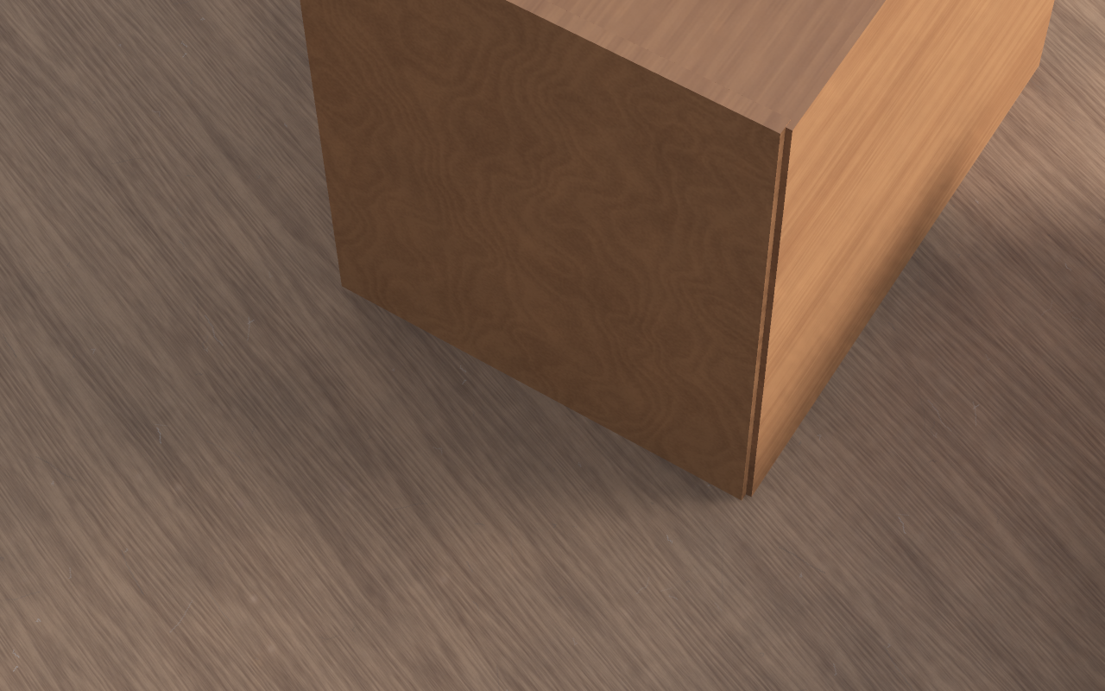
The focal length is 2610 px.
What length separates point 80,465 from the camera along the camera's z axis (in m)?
1.450

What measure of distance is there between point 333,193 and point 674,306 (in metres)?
0.224

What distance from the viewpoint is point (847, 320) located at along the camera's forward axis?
1440 mm

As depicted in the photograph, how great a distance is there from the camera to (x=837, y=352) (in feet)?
4.787

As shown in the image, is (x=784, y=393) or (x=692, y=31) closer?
(x=692, y=31)

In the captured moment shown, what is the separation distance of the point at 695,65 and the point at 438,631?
38.0 centimetres

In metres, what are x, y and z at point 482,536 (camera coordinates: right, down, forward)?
(-0.038, 0.105, 1.424)

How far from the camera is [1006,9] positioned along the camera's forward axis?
4.683ft

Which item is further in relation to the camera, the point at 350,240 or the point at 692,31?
the point at 350,240

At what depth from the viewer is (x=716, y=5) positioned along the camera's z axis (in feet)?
3.889

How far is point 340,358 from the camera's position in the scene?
1.485 metres

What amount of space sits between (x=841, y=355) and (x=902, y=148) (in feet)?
0.509

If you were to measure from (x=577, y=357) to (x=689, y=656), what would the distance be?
6.77 inches

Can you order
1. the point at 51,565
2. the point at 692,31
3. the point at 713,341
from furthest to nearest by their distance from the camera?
the point at 51,565, the point at 713,341, the point at 692,31

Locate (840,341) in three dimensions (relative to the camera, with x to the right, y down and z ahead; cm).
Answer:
(16.0, -0.2, 145.1)

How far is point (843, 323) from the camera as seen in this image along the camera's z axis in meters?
1.436

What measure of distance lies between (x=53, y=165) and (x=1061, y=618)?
64.6 cm

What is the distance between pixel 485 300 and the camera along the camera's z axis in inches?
56.04

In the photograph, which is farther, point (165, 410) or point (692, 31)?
point (165, 410)

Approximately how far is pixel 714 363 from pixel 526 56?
0.210m

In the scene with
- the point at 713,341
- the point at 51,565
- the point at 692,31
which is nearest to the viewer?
the point at 692,31

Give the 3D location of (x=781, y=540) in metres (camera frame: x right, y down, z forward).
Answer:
(0.125, 0.106, 1.421)

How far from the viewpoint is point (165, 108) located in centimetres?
158.0
